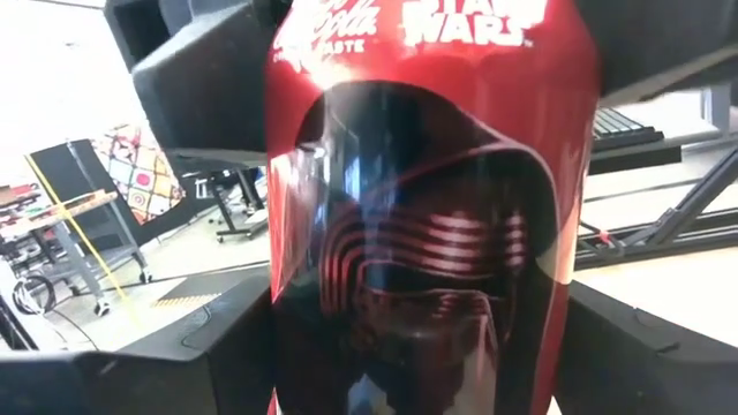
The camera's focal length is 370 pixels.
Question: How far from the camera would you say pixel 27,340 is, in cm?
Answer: Roughly 253.4cm.

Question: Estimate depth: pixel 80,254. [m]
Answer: I'd estimate 3.514m.

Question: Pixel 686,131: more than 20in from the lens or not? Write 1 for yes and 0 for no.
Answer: 1

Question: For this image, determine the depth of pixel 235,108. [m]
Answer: It's roughly 0.068m from the lens.

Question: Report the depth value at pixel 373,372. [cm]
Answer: It's roughly 6.9cm from the lens.

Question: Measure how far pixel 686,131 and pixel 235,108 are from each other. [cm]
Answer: That's roughly 93.1cm.

